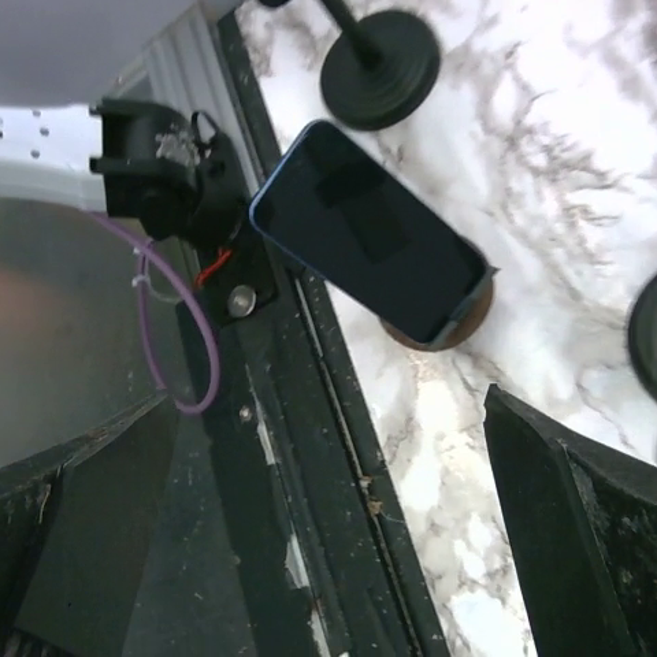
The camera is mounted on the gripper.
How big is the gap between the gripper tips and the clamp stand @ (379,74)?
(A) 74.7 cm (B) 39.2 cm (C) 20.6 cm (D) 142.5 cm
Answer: (B)
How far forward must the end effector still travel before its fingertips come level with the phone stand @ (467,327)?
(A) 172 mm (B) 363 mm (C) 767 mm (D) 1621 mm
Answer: (A)
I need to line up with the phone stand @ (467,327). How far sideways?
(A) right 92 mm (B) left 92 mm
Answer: (A)
